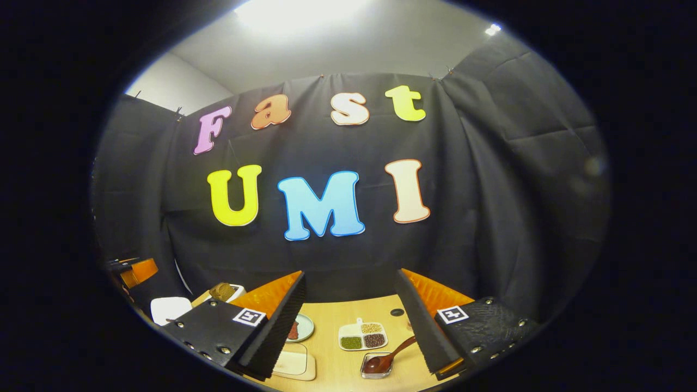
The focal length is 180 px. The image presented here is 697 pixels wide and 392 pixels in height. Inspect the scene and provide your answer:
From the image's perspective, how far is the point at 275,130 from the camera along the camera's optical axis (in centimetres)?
72.1

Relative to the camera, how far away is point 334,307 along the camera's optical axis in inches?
23.80

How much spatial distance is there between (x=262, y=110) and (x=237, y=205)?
563mm

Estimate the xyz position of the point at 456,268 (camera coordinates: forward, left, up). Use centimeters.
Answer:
(64.9, -50.0, -36.9)

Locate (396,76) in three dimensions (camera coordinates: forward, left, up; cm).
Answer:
(80.7, -29.2, 87.3)

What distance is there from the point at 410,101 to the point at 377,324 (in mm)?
1176

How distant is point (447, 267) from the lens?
665 millimetres

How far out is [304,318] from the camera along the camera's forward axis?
1.649 feet

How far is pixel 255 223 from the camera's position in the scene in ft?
2.274

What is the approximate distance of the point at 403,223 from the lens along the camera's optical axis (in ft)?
2.372

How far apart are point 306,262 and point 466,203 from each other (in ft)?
2.562

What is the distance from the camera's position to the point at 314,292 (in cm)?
69.1

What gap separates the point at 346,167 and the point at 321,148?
149 mm

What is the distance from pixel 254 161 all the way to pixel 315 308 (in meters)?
0.786

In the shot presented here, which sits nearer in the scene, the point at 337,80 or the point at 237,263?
the point at 237,263

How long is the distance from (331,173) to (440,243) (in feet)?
1.980

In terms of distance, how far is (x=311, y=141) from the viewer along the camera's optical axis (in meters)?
0.733

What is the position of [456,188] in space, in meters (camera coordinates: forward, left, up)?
(0.694, -0.488, 0.058)

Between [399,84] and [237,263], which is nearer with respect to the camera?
[237,263]

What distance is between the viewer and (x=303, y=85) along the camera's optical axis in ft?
2.508
